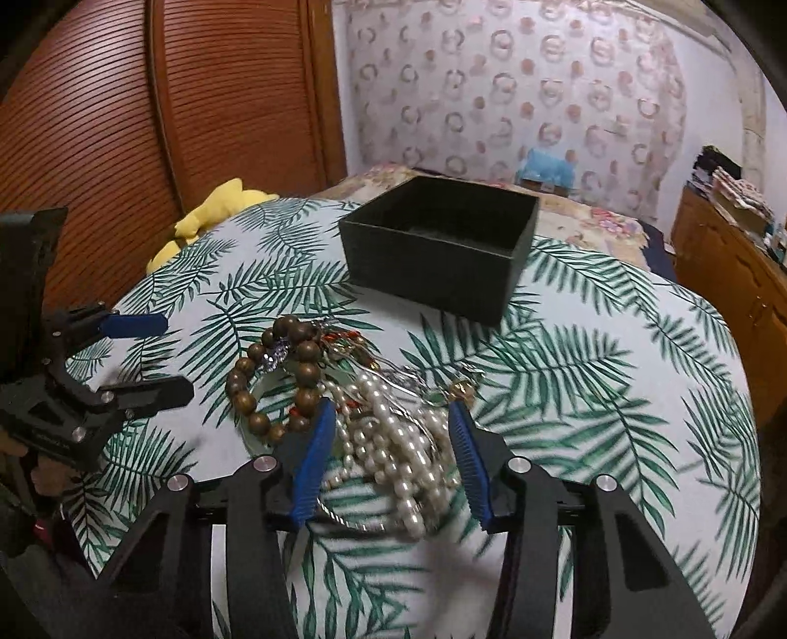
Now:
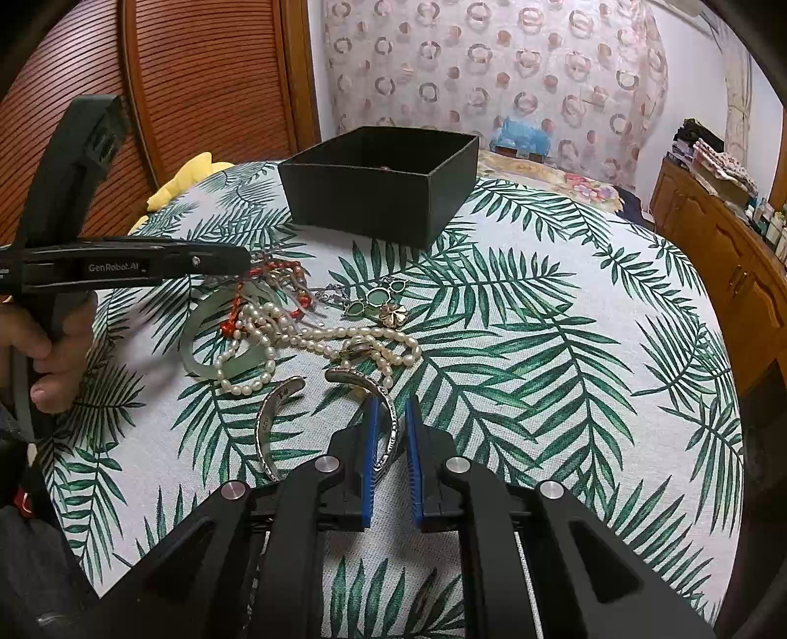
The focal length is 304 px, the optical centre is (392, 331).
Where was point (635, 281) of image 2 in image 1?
[680, 352]
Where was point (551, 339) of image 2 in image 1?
[613, 425]
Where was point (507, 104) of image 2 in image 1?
[532, 135]
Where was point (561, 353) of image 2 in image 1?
[622, 438]
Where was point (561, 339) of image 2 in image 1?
[621, 425]
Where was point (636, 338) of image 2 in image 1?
[681, 415]
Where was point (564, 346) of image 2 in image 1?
[624, 431]
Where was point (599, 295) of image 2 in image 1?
[651, 373]
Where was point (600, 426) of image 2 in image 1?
[649, 504]
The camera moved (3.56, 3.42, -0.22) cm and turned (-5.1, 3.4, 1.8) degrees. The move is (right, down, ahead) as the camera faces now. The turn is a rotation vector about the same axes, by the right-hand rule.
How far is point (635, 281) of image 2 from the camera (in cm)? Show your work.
In image 1: (680, 352)
Lens distortion: too large to triangulate
Estimated depth ≈ 17.8 cm
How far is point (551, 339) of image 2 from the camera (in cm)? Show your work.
In image 1: (613, 425)
Lens distortion: too large to triangulate
Estimated depth ≈ 15.0 cm
